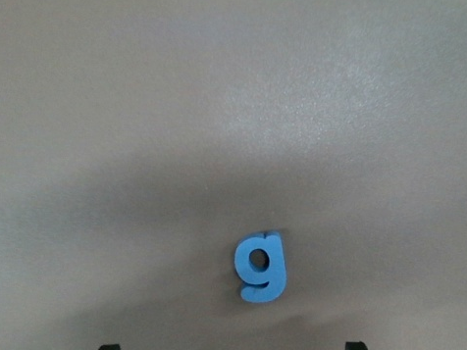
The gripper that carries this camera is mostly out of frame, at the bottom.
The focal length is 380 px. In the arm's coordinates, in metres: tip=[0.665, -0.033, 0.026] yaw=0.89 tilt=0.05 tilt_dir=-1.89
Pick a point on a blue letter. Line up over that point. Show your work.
Blue letter: at (264, 286)
Spot straight below the gripper: (239, 321)
Offset right in the picture ≈ 0.013 m
Offset up in the picture ≈ 0.021 m
Picture right, in the arm's axes = (cos(yaw), sin(yaw)) = (cos(0.89), sin(0.89)) = (0.629, 0.777)
Picture up, in the arm's axes = (-sin(yaw), cos(yaw)) = (-0.777, 0.629)
Move = offset right × picture right + offset up × picture up = 0.013 × (0.629, 0.777) + 0.021 × (-0.777, 0.629) = (-0.008, 0.023) m
New position = tip + move = (0.665, -0.033) + (-0.008, 0.023) = (0.657, -0.010) m
Length of the move = √((-0.008)² + 0.023²) = 0.024 m
Lined up to begin with (within 0.02 m)? 0.024 ≥ 0.02, so no
